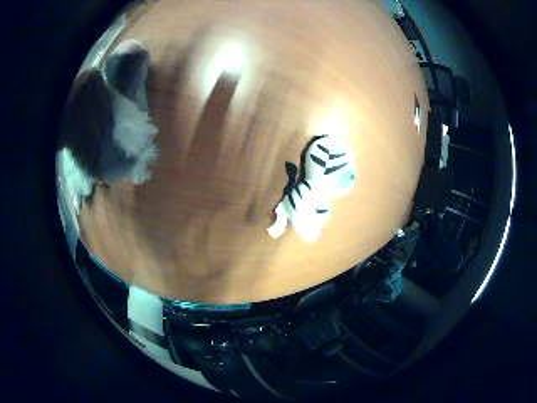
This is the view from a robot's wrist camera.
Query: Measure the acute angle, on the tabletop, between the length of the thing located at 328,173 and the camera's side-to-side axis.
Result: 62°
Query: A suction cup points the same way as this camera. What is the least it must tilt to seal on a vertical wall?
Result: 57°
